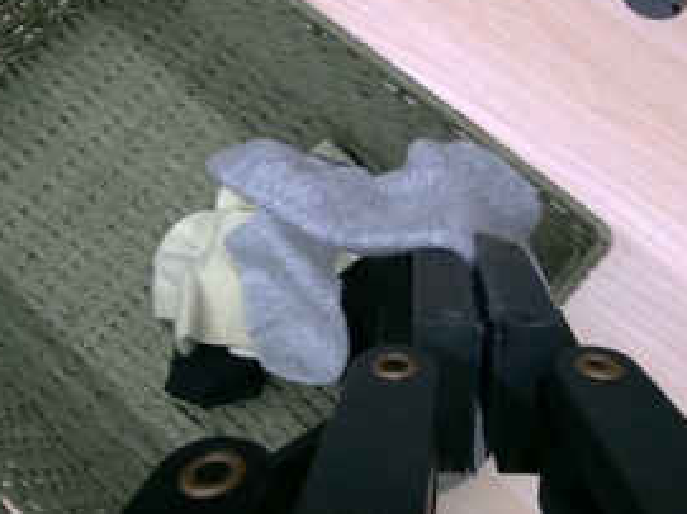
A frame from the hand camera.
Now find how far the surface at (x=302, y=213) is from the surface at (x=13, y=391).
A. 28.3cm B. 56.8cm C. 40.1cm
A
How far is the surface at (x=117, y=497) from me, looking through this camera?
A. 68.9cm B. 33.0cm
B
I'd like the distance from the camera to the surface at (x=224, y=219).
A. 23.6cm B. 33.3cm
B
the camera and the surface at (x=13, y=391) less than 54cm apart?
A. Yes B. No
A
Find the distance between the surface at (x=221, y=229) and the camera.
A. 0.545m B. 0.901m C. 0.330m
C
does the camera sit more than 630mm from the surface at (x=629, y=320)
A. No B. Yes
A
